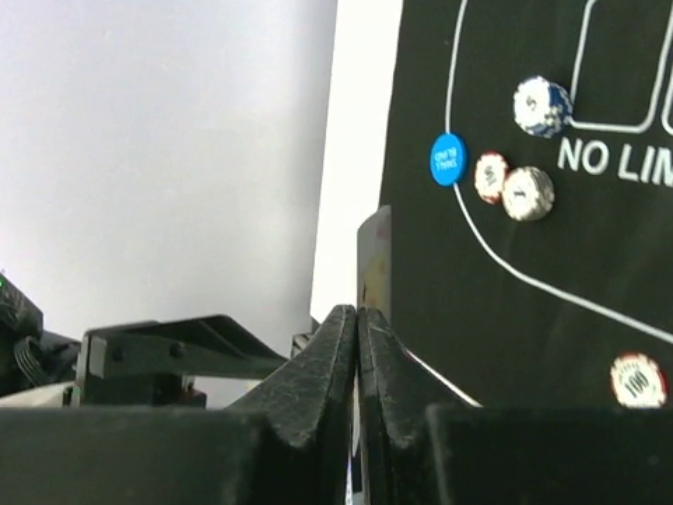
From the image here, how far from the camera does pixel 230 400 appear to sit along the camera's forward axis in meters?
0.873

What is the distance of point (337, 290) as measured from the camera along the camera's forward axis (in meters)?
0.758

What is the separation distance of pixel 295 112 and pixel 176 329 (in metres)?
0.551

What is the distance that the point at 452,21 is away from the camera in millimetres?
522

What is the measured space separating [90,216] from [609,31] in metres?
0.625

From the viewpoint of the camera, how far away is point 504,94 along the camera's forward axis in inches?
18.15

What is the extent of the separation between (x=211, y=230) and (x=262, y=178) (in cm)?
10.4

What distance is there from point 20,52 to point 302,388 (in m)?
0.712

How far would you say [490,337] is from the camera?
485mm

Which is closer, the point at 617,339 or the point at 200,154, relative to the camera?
the point at 617,339

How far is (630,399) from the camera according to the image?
357 mm

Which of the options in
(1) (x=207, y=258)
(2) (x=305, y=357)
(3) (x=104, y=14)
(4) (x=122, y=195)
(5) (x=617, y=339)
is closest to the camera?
(2) (x=305, y=357)

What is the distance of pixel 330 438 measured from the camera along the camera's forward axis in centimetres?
8.9

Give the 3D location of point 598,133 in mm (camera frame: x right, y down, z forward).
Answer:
(185, -84, 378)

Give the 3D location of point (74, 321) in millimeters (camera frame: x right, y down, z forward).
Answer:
(-344, 90, 743)

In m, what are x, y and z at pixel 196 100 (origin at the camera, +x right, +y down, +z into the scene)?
(-0.186, -0.204, 0.744)

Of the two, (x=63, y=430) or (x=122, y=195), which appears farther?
(x=122, y=195)

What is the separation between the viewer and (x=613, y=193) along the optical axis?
36.8 cm

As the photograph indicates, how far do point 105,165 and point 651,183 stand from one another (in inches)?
24.58

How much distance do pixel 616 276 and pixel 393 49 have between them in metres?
0.372

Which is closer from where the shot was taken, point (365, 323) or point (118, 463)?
point (118, 463)

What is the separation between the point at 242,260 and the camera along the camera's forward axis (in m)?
0.827

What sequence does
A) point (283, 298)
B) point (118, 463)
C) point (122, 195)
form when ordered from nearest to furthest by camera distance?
point (118, 463), point (122, 195), point (283, 298)
